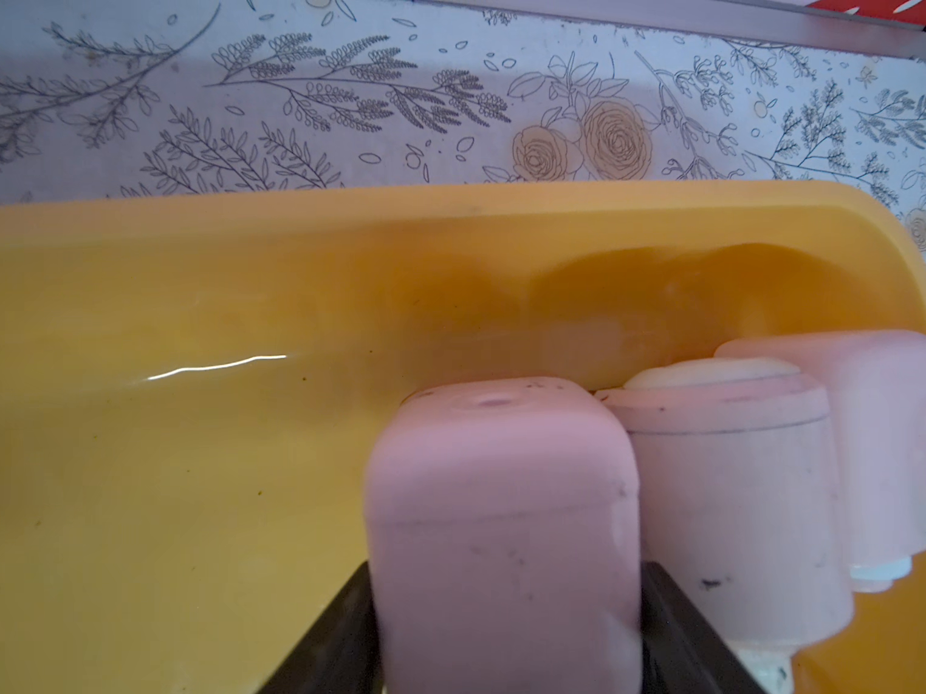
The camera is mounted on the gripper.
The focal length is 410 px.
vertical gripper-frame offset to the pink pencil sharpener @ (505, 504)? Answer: You need 0.04 m up.
